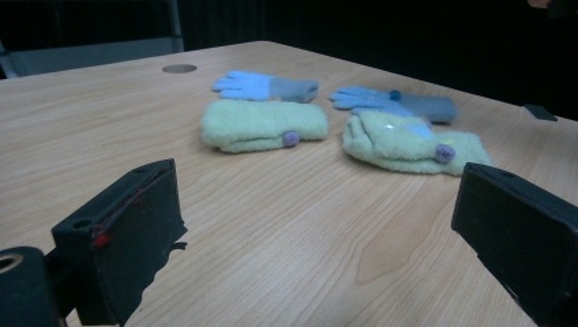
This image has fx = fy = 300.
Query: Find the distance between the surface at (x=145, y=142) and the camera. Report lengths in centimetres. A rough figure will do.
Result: 26 centimetres, roughly.
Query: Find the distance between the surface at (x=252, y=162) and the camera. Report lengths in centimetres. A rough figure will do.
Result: 24 centimetres, roughly.
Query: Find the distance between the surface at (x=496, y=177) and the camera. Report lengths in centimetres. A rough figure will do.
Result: 8 centimetres, roughly.
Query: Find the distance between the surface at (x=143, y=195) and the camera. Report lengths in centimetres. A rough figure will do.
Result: 7 centimetres, roughly.
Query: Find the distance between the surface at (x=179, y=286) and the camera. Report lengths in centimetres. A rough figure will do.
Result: 14 centimetres, roughly.
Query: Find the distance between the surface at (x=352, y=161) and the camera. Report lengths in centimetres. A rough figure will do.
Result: 25 centimetres, roughly.
